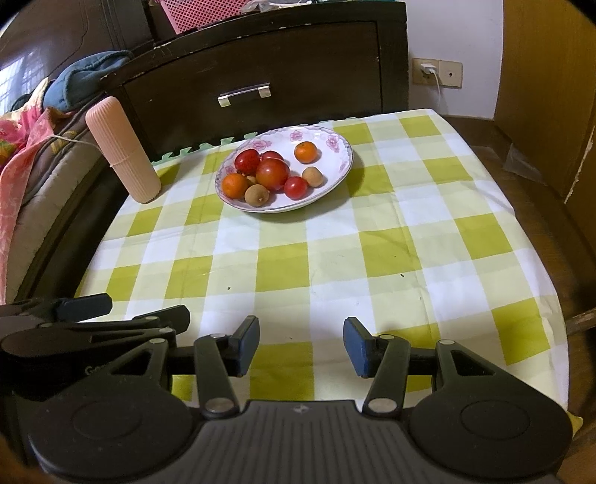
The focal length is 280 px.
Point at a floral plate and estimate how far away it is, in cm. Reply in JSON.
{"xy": [334, 162], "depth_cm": 35.7}
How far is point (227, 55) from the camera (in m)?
0.348
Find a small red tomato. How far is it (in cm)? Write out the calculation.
Position in the image: (297, 185)
Opposite edges: (286, 181), (305, 194)
Size in the image = √((305 - 286)² + (194 - 181)²) = 23 px
Real size ≈ 2.8 cm
Depth = focal length × real size / size in the image = 280 × 2.8 / 23 = 34.1 cm
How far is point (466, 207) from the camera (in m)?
0.284
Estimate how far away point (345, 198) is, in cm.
33.1
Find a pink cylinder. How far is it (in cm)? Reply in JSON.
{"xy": [110, 128], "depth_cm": 29.2}
